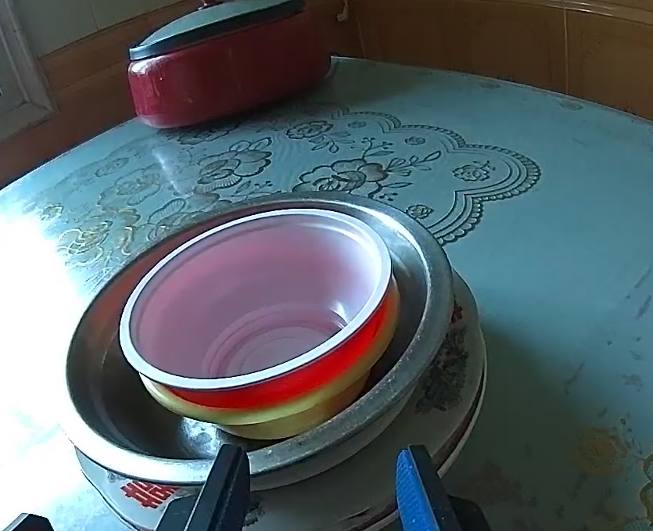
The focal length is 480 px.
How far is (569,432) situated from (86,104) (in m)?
1.508

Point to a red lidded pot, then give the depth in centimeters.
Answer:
(224,64), 62.1 centimeters

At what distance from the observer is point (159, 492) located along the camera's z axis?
0.167 meters

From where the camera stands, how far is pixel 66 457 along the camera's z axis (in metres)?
0.237

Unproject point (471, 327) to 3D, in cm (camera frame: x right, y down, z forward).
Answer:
(6.1, 2.5, 19.4)

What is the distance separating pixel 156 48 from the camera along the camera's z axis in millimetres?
617

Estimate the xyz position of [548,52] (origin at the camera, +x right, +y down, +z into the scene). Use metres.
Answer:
(0.617, -0.619, 1.164)

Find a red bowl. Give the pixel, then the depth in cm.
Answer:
(270, 316), 23.9 cm

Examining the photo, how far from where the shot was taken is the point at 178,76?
624 mm

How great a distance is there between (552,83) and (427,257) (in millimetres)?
1292

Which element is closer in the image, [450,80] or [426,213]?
[426,213]

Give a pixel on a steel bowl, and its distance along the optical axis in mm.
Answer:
(97, 378), 201 mm

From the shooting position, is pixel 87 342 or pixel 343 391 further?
pixel 87 342

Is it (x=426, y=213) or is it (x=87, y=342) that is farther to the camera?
(x=426, y=213)

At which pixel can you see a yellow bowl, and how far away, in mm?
(286,417), 159 mm

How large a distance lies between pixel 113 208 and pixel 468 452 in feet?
1.515

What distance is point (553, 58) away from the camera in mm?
1161

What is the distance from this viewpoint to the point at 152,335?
0.671 ft

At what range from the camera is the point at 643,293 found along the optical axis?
0.256 m

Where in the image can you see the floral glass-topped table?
[606,292]

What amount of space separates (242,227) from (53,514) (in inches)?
7.41

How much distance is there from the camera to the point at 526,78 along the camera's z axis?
1274mm
